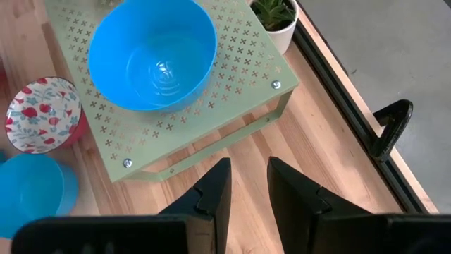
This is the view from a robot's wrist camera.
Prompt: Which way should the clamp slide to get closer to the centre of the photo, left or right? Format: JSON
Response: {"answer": "left"}

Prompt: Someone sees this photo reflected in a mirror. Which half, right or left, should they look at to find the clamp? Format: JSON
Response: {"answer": "left"}

